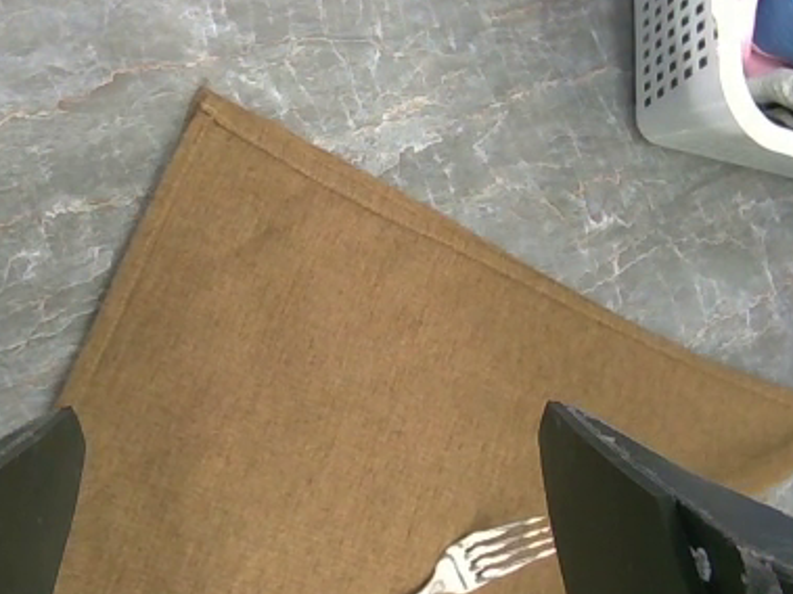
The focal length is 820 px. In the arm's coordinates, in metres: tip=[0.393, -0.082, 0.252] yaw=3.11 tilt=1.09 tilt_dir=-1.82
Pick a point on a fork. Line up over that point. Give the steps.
Fork: pixel (488, 555)
Going straight down, the gripper lands at: (111, 448)
Error right in the picture ≈ 0.201 m
Error up in the picture ≈ -0.057 m
Picture right, in the arm's axes = (cos(yaw), sin(yaw)) = (cos(3.11), sin(3.11)) = (-1.000, 0.032)
Picture up, in the arm's axes = (-sin(yaw), cos(yaw)) = (-0.032, -1.000)
Move = error right × picture right + error up × picture up = 0.201 × (-1.000, 0.032) + (-0.057) × (-0.032, -1.000) = (-0.199, 0.063) m
Target = tip + move = (0.393, -0.082) + (-0.199, 0.063) = (0.194, -0.019) m
Distance to move = √((-0.199)² + 0.063²) = 0.209 m
Lined up before the move (within 0.02 m)? 0.209 ≥ 0.02, so no
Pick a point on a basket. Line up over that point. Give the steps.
Basket: pixel (693, 101)
Going straight down, the gripper lands at: (111, 448)
Error right in the picture ≈ 0.290 m
Error up in the picture ≈ 0.184 m
Picture right, in the arm's axes = (cos(yaw), sin(yaw)) = (cos(3.11), sin(3.11)) = (-1.000, 0.032)
Picture up, in the arm's axes = (-sin(yaw), cos(yaw)) = (-0.032, -1.000)
Move = error right × picture right + error up × picture up = 0.290 × (-1.000, 0.032) + 0.184 × (-0.032, -1.000) = (-0.296, -0.175) m
Target = tip + move = (0.393, -0.082) + (-0.296, -0.175) = (0.097, -0.257) m
Distance to move = √((-0.296)² + (-0.175)²) = 0.344 m
Lined up before the move (within 0.02 m)? 0.344 ≥ 0.02, so no
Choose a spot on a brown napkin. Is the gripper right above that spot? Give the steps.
Brown napkin: pixel (316, 373)
Going straight down, the gripper lands at: (111, 448)
Error right in the picture ≈ 0.099 m
Error up in the picture ≈ 0.037 m
Picture right, in the arm's axes = (cos(yaw), sin(yaw)) = (cos(3.11), sin(3.11)) = (-1.000, 0.032)
Picture up, in the arm's axes = (-sin(yaw), cos(yaw)) = (-0.032, -1.000)
Move = error right × picture right + error up × picture up = 0.099 × (-1.000, 0.032) + 0.037 × (-0.032, -1.000) = (-0.100, -0.034) m
Target = tip + move = (0.393, -0.082) + (-0.100, -0.034) = (0.293, -0.116) m
Distance to move = √((-0.100)² + (-0.034)²) = 0.106 m
Lined up (within 0.02 m)? 0.106 ≥ 0.02, so no
